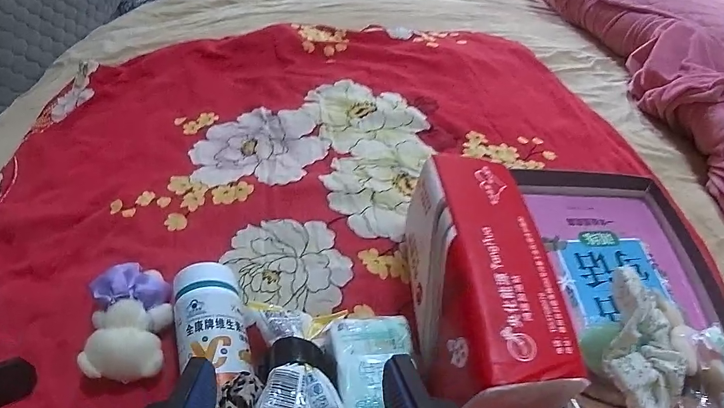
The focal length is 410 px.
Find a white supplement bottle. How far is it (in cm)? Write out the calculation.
Location: (211, 323)
Opposite edges: (174, 325), (244, 315)
Span in the image = √((244 − 174)² + (325 − 315)²) = 71 px
Actual span ≈ 4.8 cm
Distance = focal length × actual span ÷ span in the image = 410 × 4.8 ÷ 71 = 27.7 cm
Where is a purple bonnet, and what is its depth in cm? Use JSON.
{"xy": [128, 283], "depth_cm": 29.3}
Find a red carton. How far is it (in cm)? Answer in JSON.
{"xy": [487, 286], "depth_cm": 20.6}
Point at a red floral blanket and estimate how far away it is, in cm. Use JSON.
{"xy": [54, 206], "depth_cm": 41.0}
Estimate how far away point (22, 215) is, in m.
0.399
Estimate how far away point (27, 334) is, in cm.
29.7
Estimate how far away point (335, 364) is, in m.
0.244
